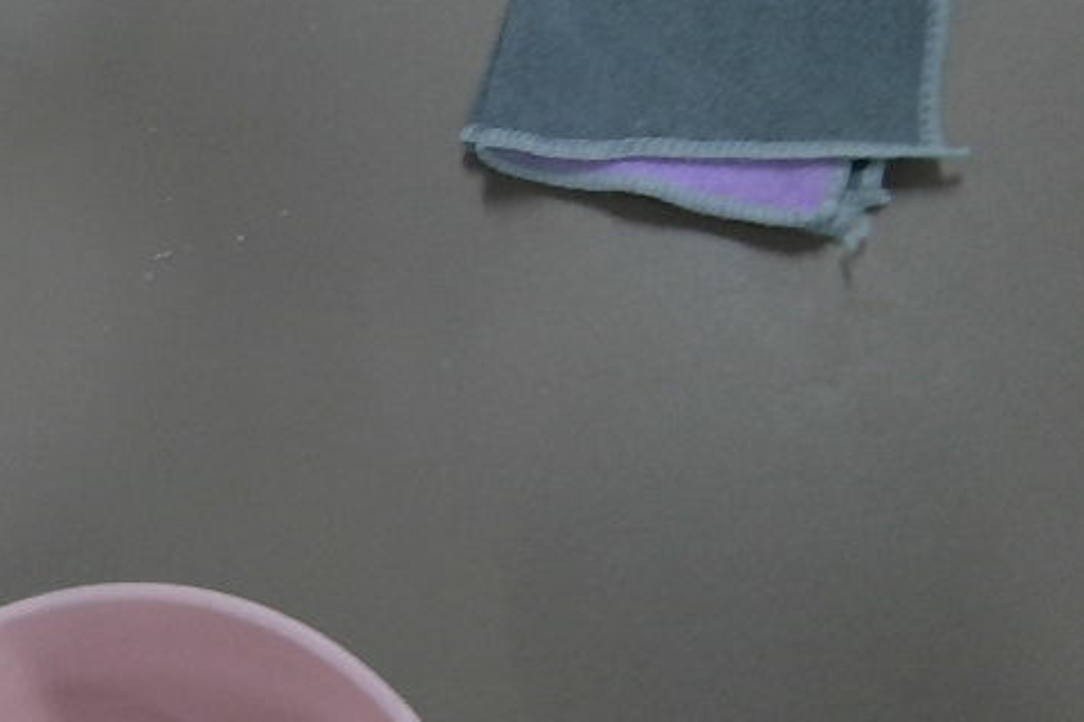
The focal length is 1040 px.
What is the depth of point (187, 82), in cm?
36.2
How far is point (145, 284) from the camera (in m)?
0.344
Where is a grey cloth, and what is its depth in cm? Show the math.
Position in the image: (720, 48)
Edge pixels: (477, 96), (938, 96)
Apparent size = 938 − 477 = 461 px
Physical size ≈ 13.1 cm
Depth = focal length × physical size / apparent size = 1040 × 13.1 / 461 = 29.6 cm
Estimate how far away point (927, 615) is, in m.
0.259
